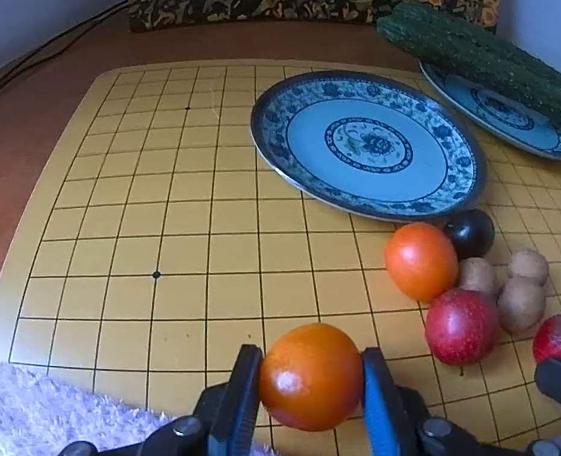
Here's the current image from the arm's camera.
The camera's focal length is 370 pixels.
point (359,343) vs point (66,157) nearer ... Point (359,343)
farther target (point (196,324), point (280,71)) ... Point (280,71)
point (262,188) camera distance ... 8 in
